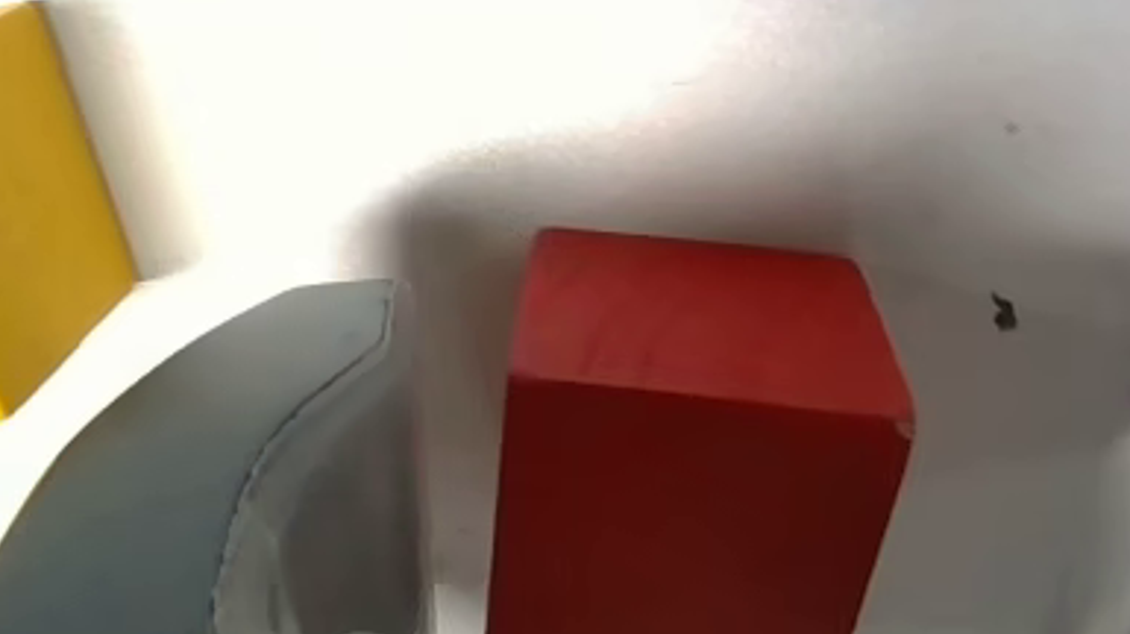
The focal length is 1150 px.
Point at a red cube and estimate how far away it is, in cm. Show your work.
Position in the image: (705, 453)
Edge pixels: (503, 441), (895, 495)
Span in the image = √((895 - 503)² + (495 - 441)²) = 396 px
Real span ≈ 3.9 cm
Depth = focal length × real span / span in the image = 1150 × 3.9 / 396 = 11.3 cm
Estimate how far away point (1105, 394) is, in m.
0.145
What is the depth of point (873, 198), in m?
0.139
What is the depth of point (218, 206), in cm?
15.6
